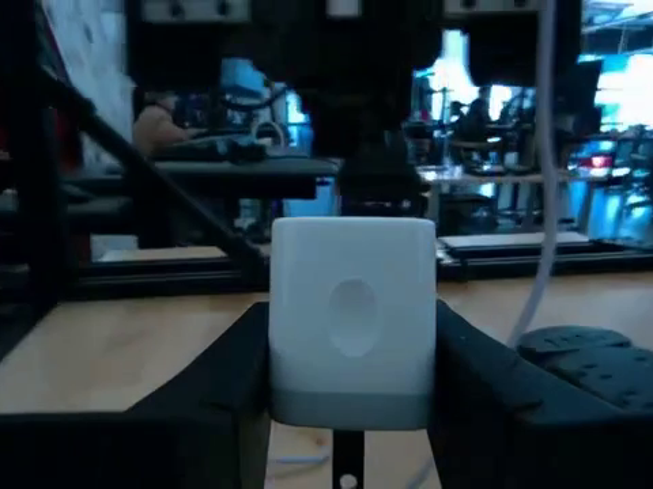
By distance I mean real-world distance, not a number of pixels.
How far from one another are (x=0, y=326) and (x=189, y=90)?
350mm

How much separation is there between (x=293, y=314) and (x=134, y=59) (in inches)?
6.15

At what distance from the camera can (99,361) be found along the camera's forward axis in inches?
13.63

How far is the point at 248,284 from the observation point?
1.594 ft

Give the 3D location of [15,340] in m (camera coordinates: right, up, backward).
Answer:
(-0.275, -0.085, -0.370)

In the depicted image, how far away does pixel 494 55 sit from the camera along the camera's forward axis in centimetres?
19.4

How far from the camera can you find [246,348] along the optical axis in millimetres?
78

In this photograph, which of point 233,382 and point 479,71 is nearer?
point 233,382

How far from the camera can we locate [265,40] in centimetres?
18.1

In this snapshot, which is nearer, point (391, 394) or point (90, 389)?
point (391, 394)

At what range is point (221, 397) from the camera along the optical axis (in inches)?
2.42

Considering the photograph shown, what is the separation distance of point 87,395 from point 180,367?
0.068 meters

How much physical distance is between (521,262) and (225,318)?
36.3cm

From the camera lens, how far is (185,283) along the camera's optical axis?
0.474m

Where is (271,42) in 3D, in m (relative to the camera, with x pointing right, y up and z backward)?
(-0.023, 0.083, -0.181)

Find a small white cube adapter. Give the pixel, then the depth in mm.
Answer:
(353,319), 85 mm

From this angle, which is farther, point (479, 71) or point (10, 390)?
point (10, 390)

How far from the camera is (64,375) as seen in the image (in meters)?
0.326
